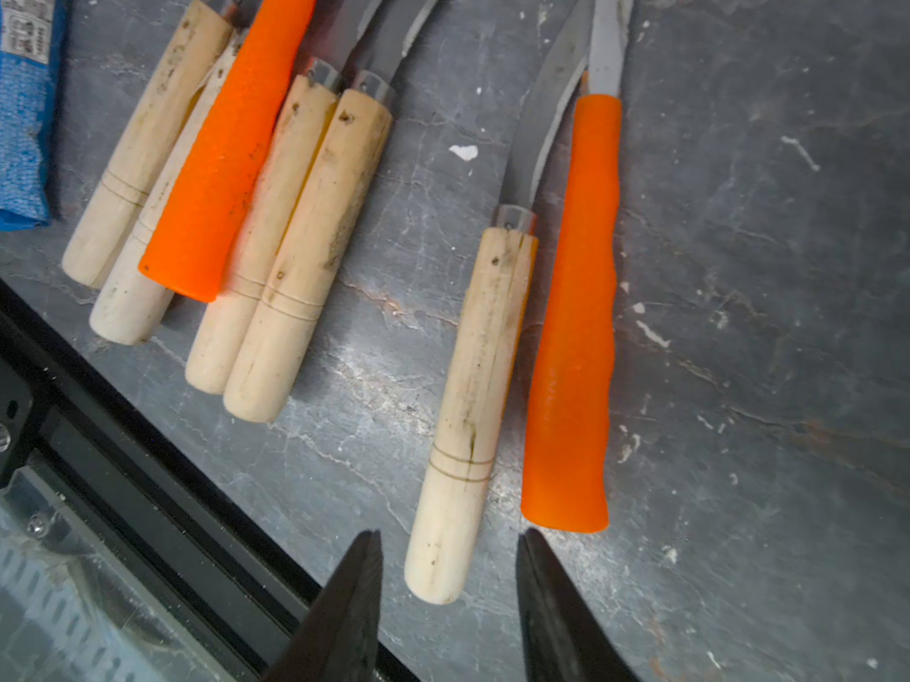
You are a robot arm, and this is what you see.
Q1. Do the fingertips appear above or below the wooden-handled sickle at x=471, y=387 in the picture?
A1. Below

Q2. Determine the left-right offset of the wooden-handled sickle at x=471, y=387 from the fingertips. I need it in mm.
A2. 6 to the right

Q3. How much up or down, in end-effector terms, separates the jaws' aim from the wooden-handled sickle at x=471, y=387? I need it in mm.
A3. 5 up

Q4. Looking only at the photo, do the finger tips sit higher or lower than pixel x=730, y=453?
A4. Lower

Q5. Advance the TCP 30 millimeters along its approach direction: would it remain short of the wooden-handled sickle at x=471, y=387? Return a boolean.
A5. True

